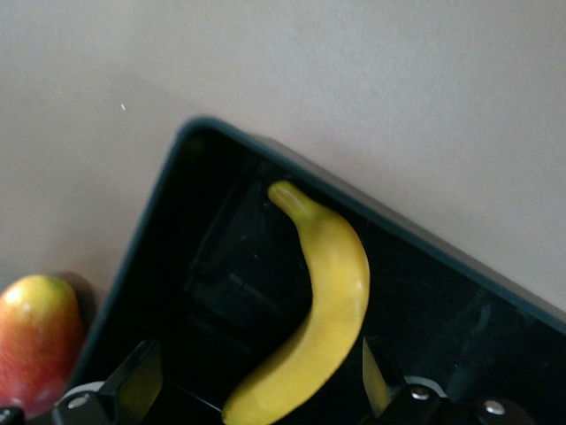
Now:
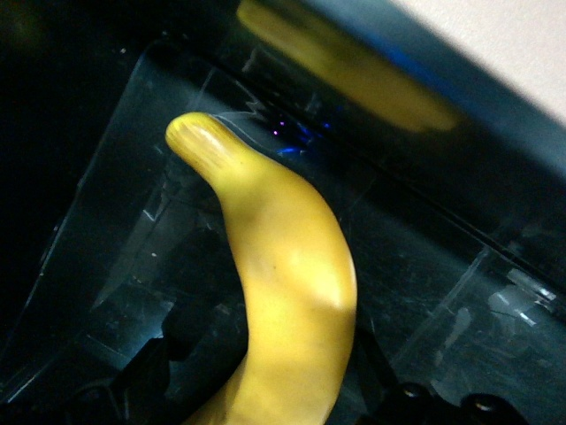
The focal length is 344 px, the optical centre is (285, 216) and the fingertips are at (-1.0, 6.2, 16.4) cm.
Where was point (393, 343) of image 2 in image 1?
[396, 306]
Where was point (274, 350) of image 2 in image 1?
[328, 304]
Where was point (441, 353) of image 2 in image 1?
[427, 314]
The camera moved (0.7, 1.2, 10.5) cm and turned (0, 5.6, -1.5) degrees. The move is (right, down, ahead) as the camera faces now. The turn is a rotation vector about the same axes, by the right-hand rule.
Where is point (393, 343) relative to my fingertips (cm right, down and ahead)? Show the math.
Same point in image 1: (396, 306)
Lens distortion: small
Corrected for the turn = (396, 306) rotated by (0, -5.6, 1.5) degrees = (358, 306)
Parallax in y = 306 - 343 = -37 px
Pixels from centre = 306 - 216 = 90 px
Depth = (focal length · move down - pixels from centre · move ahead) / parallax = (344 · 1.2 - 90 · 10.5) / (-37) = (412.8 - 945) / (-37) = -532.2 / (-37) = 14.4 cm
Right of the camera = (x - centre x) · depth / focal length = (393 - 285) · 14.4 / 344 = 4.5 cm
Down from the camera = (y - centre y) · depth / focal length = (343 - 216) · 14.4 / 344 = 5.3 cm
Offset = (right, down, depth) - fingertips = (4.5, 5.3, 14.4) - (-1.0, 6.2, 16.4) = (5.5, -0.9, -2.0) cm
Between the fingers? no
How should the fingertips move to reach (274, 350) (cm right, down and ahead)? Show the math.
Same point in image 1: (328, 304)
Lens distortion: small
Corrected for the turn = (328, 304) rotated by (0, -5.6, 1.5) degrees = (292, 304)
Parallax in y = 304 - 350 = -46 px
Pixels from centre = 304 - 216 = 88 px
Depth = (focal length · move down - pixels from centre · move ahead) / parallax = (344 · 1.2 - 88 · 10.5) / (-46) = (412.8 - 924) / (-46) = -511.2 / (-46) = 11.1 cm
Right of the camera = (x - centre x) · depth / focal length = (274 - 285) · 11.1 / 344 = -0.4 cm
Down from the camera = (y - centre y) · depth / focal length = (350 - 216) · 11.1 / 344 = 4.3 cm
Offset = (right, down, depth) - fingertips = (-0.4, 4.3, 11.1) - (-1.0, 6.2, 16.4) = (0.6, -1.9, -5.3) cm
Between the fingers? no
